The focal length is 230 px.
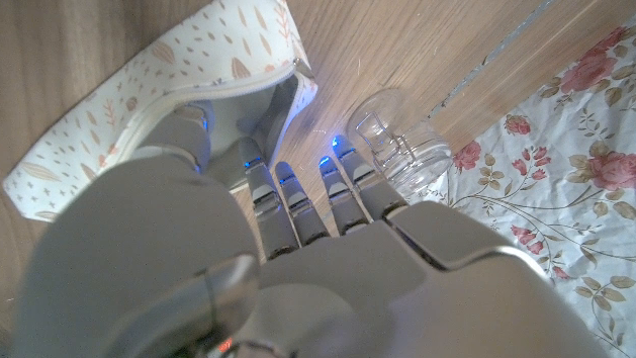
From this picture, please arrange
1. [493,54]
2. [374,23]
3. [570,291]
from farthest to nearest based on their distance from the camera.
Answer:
1. [570,291]
2. [493,54]
3. [374,23]

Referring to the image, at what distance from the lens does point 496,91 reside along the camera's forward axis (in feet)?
1.185

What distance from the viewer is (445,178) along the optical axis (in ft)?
1.826

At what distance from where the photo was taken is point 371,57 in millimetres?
196

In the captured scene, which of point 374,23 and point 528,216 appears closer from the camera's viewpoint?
point 374,23

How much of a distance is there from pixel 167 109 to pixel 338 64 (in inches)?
5.22

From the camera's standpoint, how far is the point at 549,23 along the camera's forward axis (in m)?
0.277

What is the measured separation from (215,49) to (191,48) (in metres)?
0.011

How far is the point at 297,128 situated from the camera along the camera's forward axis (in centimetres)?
22.6

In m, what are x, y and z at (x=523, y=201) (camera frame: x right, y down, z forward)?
(0.391, 0.041, 0.440)

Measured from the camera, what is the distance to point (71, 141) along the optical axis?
0.130 metres

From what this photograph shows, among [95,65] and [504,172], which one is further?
[504,172]

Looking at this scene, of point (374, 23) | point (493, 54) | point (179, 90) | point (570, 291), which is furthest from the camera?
point (570, 291)

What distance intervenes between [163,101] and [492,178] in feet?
1.879

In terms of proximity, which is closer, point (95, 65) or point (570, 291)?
point (95, 65)

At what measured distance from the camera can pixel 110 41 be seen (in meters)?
0.110

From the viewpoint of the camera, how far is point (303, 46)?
16.2cm

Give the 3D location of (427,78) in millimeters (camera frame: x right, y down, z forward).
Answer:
(120, -101, 255)

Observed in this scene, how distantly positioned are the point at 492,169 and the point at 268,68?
533mm

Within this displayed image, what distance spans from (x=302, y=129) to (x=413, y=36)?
0.400 ft

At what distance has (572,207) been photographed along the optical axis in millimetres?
392

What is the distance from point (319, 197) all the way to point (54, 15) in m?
0.321

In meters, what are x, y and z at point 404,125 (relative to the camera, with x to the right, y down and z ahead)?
(0.081, -0.045, 0.214)
